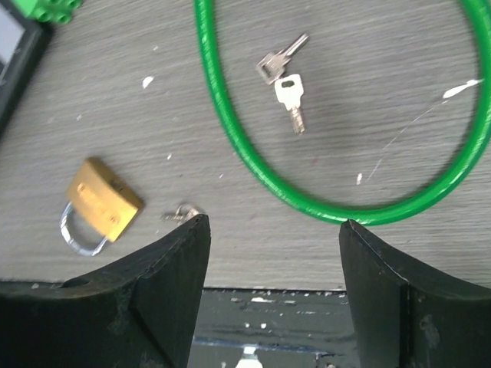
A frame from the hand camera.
fingertip proximity the silver key @ [271, 69] or the padlock @ [103, 201] ... the silver key
